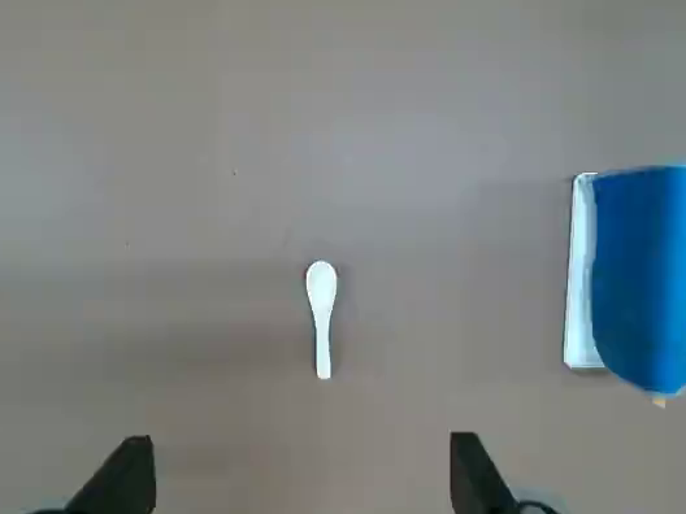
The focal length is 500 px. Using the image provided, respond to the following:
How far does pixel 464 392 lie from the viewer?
0.63m

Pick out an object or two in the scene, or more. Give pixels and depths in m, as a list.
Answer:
- blue-topped holder (645, 278): 0.525 m
- loose spoon (321, 316): 0.604 m

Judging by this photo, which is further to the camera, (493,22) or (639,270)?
(493,22)

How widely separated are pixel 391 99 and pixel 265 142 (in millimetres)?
157

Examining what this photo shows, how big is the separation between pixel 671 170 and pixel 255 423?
1.751 feet

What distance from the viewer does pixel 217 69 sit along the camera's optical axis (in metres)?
0.59

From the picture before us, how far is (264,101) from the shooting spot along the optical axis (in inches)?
23.25

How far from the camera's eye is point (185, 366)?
0.62m

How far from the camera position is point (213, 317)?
2.007ft

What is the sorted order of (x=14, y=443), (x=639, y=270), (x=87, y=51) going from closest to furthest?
(x=639, y=270)
(x=87, y=51)
(x=14, y=443)

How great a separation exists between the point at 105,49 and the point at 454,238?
0.47 metres

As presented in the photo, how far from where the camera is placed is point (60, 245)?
599 millimetres

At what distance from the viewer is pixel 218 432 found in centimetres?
62.5

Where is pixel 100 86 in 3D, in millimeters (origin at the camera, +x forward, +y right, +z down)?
(583, -284, -201)

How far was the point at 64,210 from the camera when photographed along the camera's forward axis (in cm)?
59.5

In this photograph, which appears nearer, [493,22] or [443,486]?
[493,22]

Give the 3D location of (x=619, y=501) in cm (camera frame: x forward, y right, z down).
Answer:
(64.8, 35.6, 31.6)

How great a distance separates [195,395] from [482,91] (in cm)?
50.7
